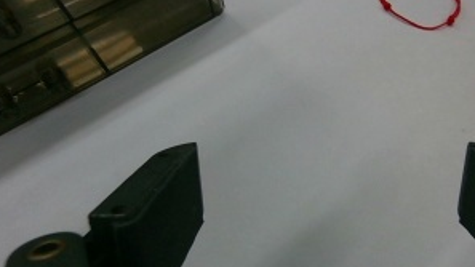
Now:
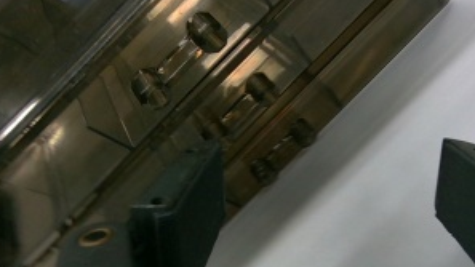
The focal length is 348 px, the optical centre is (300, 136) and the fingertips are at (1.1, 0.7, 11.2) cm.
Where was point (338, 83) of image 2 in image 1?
[106, 49]
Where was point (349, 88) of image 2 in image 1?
[120, 57]
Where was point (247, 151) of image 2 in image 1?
out of view
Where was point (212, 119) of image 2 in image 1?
out of view
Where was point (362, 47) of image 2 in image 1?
[131, 22]
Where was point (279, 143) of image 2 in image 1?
[31, 85]
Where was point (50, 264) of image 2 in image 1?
out of view
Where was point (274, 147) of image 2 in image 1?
[24, 88]
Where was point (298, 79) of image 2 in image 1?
[61, 27]
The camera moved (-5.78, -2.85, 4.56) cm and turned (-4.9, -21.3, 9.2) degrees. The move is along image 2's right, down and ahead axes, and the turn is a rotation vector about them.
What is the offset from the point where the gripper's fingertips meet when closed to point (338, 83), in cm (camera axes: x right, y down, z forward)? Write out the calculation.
Match in image 1: (106, 49)
Lens distortion: small
Without the rotation = (106, 49) rotated by (4.9, 21.3, -9.2) degrees = (238, 49)
Parallax in x = 238 - 338 = -100 px
Pixels from centre = 238 - 300 = -62 px
Depth = (focal length × move right - pixels from centre × move ahead) / parallax = (348 × (-5.78) - (-62) × 4.56) / (-100) = (-2011.44 - (-282.72)) / (-100) = -1728.72 / (-100) = 17.3 cm
Right of the camera = (x - centre x) × depth / focal length = (338 - 300) × 17.3 / 348 = 1.9 cm
Down from the camera = (y - centre y) × depth / focal length = (83 - 136) × 17.3 / 348 = -2.6 cm
From the fingertips = (right, down, depth) - fingertips = (1.9, -2.6, 17.3) - (1.1, 0.7, 11.2) = (0.8, -3.3, 6.1) cm
Would closing now pinch that exact spot? no
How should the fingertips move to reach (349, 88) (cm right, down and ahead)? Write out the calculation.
Match in image 1: (120, 57)
Lens distortion: small
Without the rotation = (120, 57) rotated by (4.9, 21.3, -9.2) degrees = (250, 53)
Parallax in x = 250 - 349 = -99 px
Pixels from centre = 250 - 300 = -50 px
Depth = (focal length × move right - pixels from centre × move ahead) / parallax = (348 × (-5.78) - (-50) × 4.56) / (-99) = (-2011.44 - (-228)) / (-99) = -1783.44 / (-99) = 18.0 cm
Right of the camera = (x - centre x) × depth / focal length = (349 - 300) × 18.0 / 348 = 2.5 cm
Down from the camera = (y - centre y) × depth / focal length = (88 - 136) × 18.0 / 348 = -2.5 cm
From the fingertips = (right, down, depth) - fingertips = (2.5, -2.5, 18.0) - (1.1, 0.7, 11.2) = (1.4, -3.2, 6.8) cm
Would closing now pinch that exact spot? no
